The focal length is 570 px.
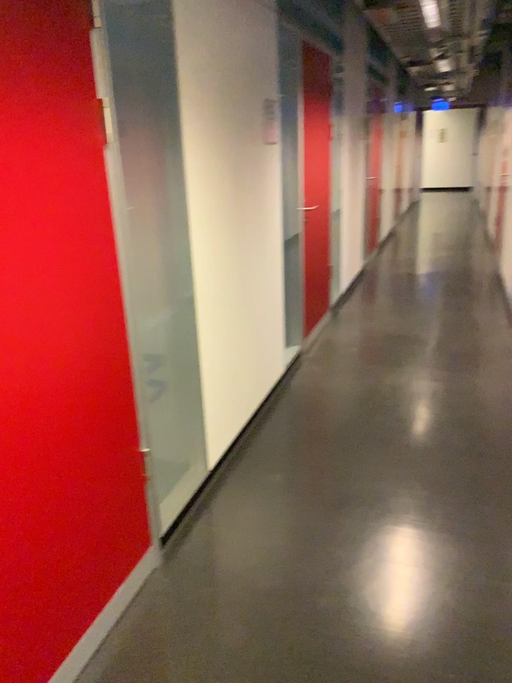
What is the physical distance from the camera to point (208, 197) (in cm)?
246

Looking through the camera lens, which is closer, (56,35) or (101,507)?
(56,35)

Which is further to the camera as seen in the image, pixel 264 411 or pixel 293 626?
pixel 264 411

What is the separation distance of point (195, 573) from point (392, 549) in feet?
2.46

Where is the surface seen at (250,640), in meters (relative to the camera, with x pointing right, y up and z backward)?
(-0.01, -0.96, -1.78)

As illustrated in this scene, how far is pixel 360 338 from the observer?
14.7ft

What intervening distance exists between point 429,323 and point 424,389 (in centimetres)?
139

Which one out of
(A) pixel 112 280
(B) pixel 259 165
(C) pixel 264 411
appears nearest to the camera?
(A) pixel 112 280

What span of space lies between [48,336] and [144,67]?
3.46 ft

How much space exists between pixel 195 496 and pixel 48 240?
143 centimetres

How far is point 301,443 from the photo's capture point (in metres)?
2.96

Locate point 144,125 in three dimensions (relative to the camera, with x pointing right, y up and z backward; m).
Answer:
(-0.40, 0.75, -2.03)

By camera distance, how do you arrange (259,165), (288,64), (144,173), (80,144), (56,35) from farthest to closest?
(288,64) → (259,165) → (144,173) → (80,144) → (56,35)

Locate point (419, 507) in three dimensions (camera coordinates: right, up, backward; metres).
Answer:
(0.69, -0.73, -2.40)

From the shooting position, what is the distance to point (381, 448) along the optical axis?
9.42ft

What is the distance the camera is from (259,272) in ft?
10.6

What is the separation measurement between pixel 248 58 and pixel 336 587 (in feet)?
8.05

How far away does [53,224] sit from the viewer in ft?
4.90

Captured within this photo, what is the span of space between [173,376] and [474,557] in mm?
1349

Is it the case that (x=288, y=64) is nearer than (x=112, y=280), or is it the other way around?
(x=112, y=280)

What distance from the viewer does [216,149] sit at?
2.51 m

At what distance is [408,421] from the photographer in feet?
10.3

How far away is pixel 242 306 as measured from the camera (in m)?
2.99
